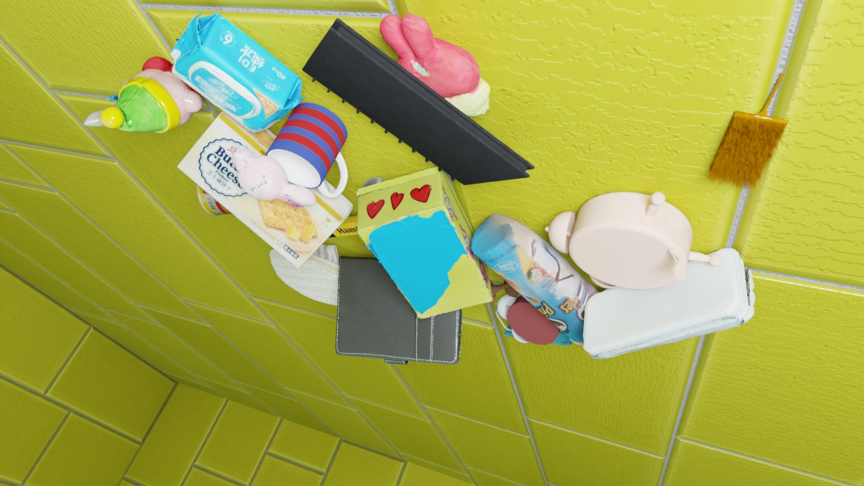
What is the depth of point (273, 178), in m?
0.723
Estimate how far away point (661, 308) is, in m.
0.709
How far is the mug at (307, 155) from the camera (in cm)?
77.7
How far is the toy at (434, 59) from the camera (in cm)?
59.5
